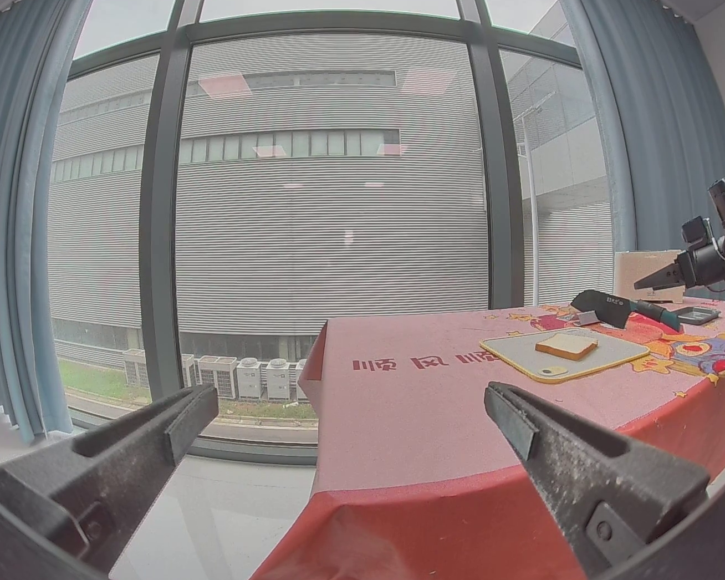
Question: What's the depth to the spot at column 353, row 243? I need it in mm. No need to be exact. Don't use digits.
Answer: one thousand two hundred millimetres

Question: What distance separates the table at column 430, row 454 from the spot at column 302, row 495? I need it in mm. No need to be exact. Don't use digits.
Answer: one thousand sixty-four millimetres

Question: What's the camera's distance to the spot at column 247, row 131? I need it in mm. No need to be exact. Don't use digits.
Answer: one thousand eighty-seven millimetres

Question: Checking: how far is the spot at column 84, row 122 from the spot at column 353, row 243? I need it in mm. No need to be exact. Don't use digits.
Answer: one thousand five hundred thirty-eight millimetres

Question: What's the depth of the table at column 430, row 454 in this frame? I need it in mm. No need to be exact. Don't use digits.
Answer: two hundred forty millimetres

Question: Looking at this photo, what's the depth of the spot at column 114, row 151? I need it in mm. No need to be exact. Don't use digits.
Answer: nine hundred eighty-two millimetres

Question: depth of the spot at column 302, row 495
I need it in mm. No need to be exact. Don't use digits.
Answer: one thousand seventeen millimetres

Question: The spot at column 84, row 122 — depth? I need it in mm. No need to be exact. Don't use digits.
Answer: nine hundred twenty-seven millimetres

